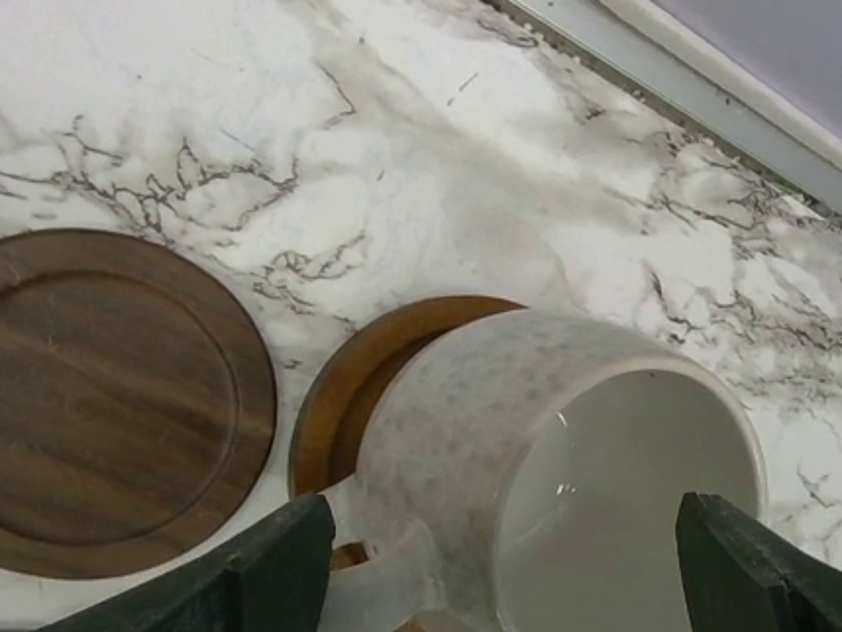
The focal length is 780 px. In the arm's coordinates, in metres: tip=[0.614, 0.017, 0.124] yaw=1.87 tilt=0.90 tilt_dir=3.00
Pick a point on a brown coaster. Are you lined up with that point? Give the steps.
Brown coaster: at (93, 383)
Going straight down, the gripper lands at: (496, 503)
Error right in the picture ≈ -0.069 m
Error up in the picture ≈ 0.021 m
Picture right, in the arm's axes = (cos(yaw), sin(yaw)) = (cos(1.87), sin(1.87)) = (-0.295, 0.956)
Picture up, in the arm's axes = (-sin(yaw), cos(yaw)) = (-0.956, -0.295)
Move = error right * picture right + error up * picture up = -0.069 * (-0.295, 0.956) + 0.021 * (-0.956, -0.295) = (0.000, -0.072) m
Target = tip + move = (0.614, 0.017) + (0.000, -0.072) = (0.614, -0.055) m
Length of the move = sqrt(0.000^2 + (-0.072)^2) = 0.072 m
Lined up (within 0.02 m)? 0.072 >= 0.02, so no
